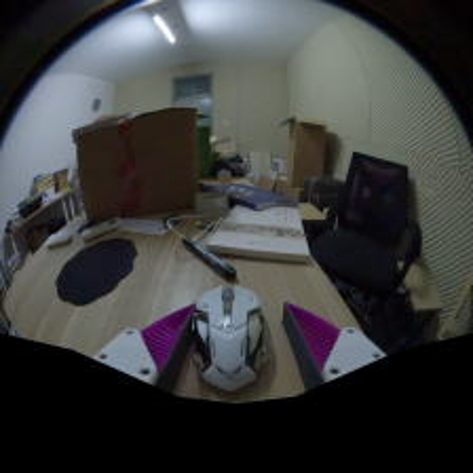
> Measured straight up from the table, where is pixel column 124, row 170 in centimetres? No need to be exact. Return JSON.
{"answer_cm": 15}
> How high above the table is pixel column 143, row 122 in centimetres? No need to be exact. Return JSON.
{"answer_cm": 28}
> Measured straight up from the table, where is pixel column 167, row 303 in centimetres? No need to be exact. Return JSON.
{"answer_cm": 0}
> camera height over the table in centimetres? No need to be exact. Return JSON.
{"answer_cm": 17}
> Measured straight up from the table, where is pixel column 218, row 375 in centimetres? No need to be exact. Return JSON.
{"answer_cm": 5}
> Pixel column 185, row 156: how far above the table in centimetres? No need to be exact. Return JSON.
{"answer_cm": 16}
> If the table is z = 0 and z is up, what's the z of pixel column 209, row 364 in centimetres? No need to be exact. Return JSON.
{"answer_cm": 6}
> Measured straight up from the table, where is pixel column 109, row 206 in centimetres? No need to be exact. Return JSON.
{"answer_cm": 5}
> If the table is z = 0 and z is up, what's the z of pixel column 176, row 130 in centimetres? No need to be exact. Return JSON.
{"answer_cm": 24}
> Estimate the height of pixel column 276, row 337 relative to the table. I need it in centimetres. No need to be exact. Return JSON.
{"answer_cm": 0}
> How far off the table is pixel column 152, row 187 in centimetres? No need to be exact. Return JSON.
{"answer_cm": 8}
